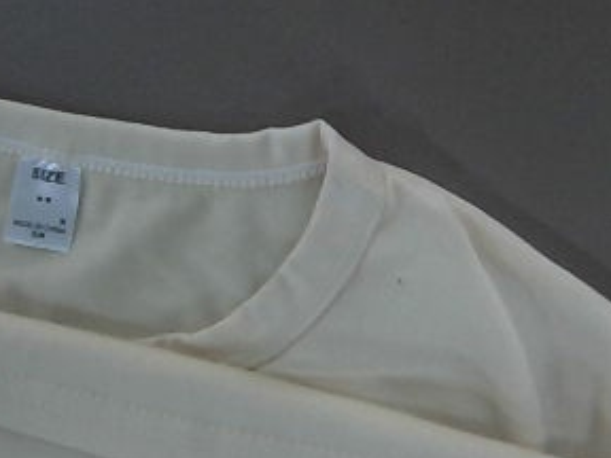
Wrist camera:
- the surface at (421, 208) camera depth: 11 inches
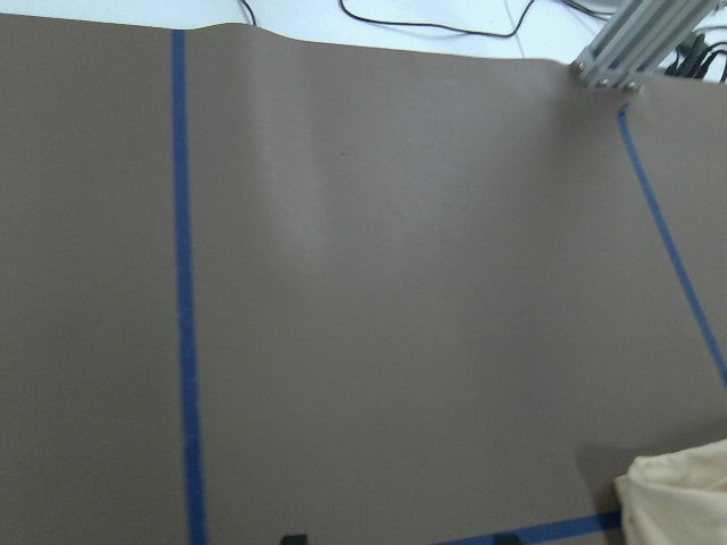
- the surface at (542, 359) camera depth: 15 inches
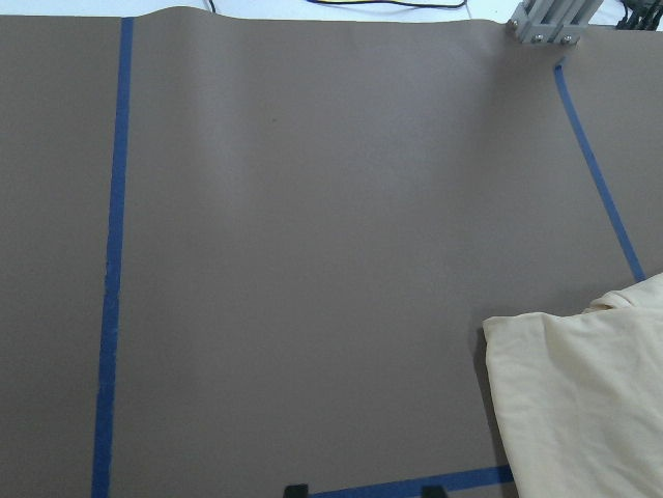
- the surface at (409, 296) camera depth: 14 inches
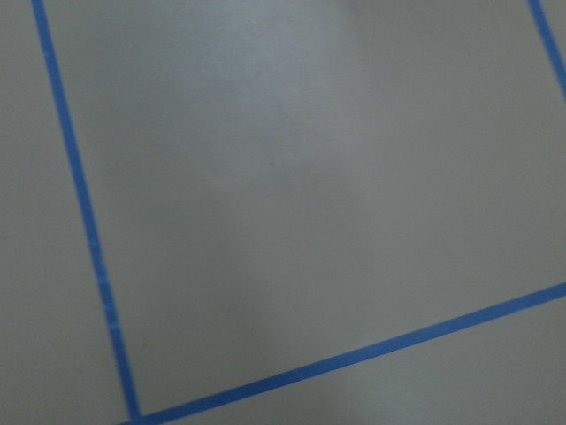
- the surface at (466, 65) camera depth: 13 inches
